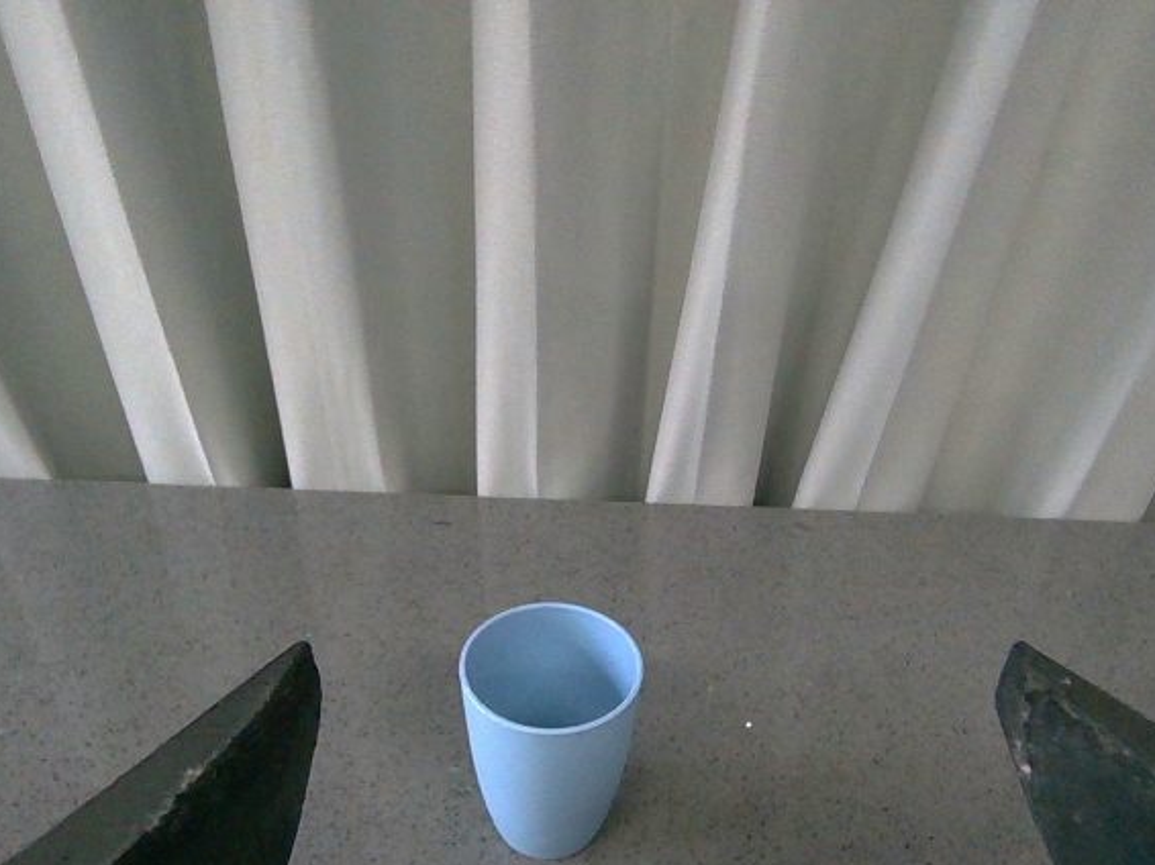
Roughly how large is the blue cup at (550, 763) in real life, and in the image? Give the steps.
Physical span ≈ 11.7 cm
Endpoints: (550, 602), (550, 857)
Span in pixels = 857 − 602 = 255 px
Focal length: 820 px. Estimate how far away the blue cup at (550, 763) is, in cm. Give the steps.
Depth = focal length × physical span / span in pixels = 820 × 11.7 / 255 = 37.6 cm
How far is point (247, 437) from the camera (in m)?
0.65
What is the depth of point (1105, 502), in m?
0.64
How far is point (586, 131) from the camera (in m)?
0.51
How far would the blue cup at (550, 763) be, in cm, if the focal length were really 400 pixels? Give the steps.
Depth = focal length × physical span / span in pixels = 400 × 11.7 / 255 = 18.4 cm
